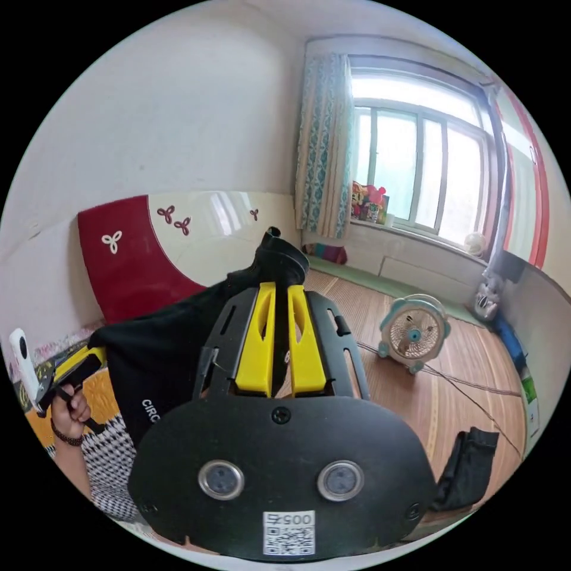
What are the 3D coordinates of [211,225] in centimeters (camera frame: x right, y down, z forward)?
(-53.4, -44.0, 103.9)

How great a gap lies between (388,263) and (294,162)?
169.2 cm

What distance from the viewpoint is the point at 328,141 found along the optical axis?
142.0 cm

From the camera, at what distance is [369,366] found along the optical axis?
2.460 feet

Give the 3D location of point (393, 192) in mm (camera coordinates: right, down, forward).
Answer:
(1321, -1199, 1632)

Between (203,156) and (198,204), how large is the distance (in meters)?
0.356

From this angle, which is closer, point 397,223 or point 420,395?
point 420,395

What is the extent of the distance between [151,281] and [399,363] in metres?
1.472

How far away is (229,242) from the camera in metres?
1.201

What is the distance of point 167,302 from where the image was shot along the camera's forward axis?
85.0cm

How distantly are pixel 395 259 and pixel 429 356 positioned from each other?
137.5 centimetres

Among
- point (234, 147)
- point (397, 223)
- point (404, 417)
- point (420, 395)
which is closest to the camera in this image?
point (404, 417)

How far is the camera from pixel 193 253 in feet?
3.134

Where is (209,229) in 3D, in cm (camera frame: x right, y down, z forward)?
(-54.3, -40.1, 102.8)

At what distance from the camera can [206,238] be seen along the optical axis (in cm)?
102.4

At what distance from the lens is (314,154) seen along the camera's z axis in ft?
5.157

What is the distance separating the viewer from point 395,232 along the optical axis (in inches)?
62.62

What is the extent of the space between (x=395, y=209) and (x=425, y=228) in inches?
18.23

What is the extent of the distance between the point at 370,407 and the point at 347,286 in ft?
5.223

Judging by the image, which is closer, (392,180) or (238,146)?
(238,146)

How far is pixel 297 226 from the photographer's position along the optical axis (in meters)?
2.002

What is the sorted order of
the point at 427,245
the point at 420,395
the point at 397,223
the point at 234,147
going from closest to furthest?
the point at 420,395, the point at 234,147, the point at 427,245, the point at 397,223

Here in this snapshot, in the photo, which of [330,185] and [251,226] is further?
[330,185]
